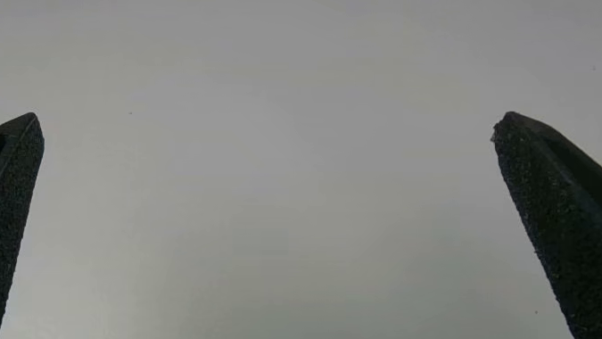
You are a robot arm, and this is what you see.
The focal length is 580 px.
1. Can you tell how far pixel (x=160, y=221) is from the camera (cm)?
25.9 cm.
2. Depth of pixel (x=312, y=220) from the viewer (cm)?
26.7 cm.
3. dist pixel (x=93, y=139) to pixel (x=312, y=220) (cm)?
12.2 cm.
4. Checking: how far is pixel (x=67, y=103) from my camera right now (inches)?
12.2 in.
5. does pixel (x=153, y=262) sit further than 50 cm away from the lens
No.
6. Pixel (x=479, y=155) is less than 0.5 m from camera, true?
Yes.
